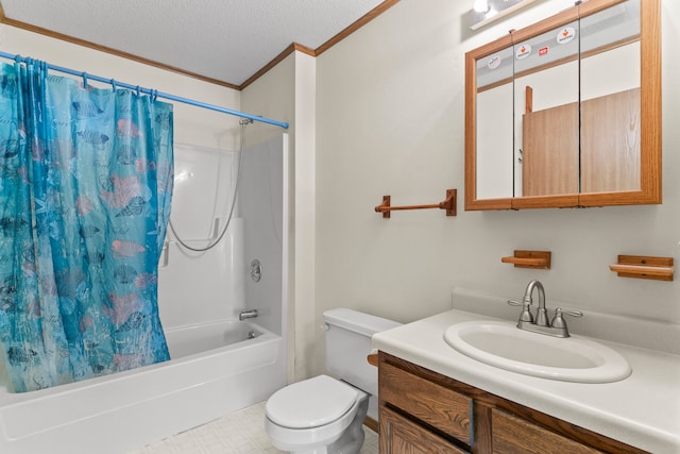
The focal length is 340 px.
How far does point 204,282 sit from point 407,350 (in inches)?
86.7

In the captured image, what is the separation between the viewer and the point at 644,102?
1017 mm

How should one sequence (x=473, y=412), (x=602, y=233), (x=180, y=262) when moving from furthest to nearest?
(x=180, y=262) > (x=602, y=233) > (x=473, y=412)

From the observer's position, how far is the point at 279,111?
2.54 meters

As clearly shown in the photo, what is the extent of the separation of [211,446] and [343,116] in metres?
2.05

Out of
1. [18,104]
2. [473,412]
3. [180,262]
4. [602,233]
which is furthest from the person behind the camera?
[180,262]

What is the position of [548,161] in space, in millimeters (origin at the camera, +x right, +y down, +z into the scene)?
(751, -237, 1225)

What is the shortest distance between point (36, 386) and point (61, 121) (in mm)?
1293

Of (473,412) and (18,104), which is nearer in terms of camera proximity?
(473,412)

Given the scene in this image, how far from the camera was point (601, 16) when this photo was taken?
43.8 inches

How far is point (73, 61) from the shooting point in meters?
2.32

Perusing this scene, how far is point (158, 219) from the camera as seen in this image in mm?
1921

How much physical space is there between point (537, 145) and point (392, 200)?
2.50 feet

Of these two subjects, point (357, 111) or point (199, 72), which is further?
point (199, 72)

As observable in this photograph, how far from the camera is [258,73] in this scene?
2.77 m

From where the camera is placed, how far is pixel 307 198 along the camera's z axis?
2.42 meters

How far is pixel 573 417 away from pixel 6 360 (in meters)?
2.27

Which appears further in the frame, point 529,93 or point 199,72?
point 199,72

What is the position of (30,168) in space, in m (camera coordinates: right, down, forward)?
(-1.44, -0.27, 1.58)

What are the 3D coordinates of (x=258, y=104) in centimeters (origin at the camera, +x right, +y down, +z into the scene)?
(-67, -101, 281)

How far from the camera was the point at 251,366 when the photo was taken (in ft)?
7.39

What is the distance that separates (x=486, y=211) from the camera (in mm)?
1450

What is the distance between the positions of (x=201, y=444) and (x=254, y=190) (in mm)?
1771
